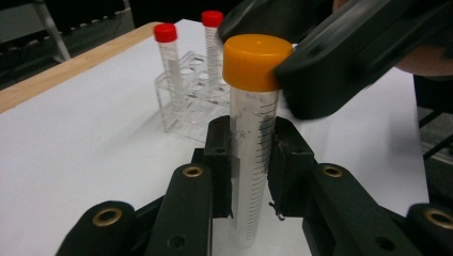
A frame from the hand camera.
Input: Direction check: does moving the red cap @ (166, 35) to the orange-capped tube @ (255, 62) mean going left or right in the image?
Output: right
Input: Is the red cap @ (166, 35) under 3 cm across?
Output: yes
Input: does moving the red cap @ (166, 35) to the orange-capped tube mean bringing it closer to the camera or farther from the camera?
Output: closer
